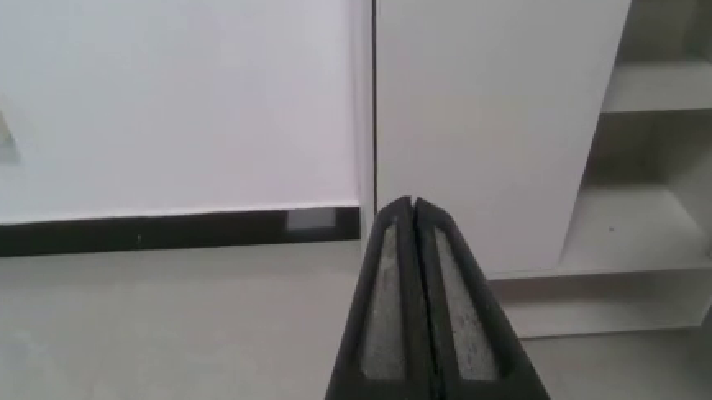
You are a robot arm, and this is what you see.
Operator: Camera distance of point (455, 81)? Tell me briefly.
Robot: Depth: 16.9 in.
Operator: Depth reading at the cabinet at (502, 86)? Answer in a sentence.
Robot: That's 17.2 in.
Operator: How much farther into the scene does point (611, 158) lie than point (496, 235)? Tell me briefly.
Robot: Approximately 6.9 in.
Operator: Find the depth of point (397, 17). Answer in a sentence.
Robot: It's 15.7 in away.
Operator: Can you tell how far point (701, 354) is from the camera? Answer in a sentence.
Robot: Point (701, 354) sits about 24.4 in away.
